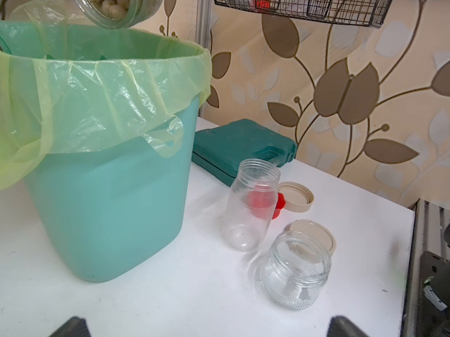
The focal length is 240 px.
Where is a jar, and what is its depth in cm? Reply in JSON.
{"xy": [247, 216], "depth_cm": 36.6}
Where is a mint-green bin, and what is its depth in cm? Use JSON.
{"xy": [109, 197], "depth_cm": 24.9}
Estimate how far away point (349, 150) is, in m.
0.664
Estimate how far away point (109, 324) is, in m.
0.290
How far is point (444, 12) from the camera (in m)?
0.471
